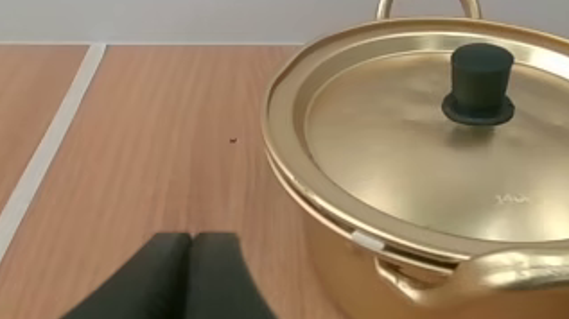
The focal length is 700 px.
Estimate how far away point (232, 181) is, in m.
0.36
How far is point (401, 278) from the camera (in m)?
0.23
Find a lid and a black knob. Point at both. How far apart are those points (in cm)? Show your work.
Lid: at (449, 138), depth ≈ 26.3 cm
Black knob: at (478, 99), depth ≈ 26.6 cm
Gap across the image ≈ 1.9 cm
Depth gap = 26.6 - 26.3 = 0.3 cm
Straight-line distance = √(gap across the image² + depth gap²) = √(1.9² + 0.3²) = 1.9 cm
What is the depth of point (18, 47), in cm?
50.3
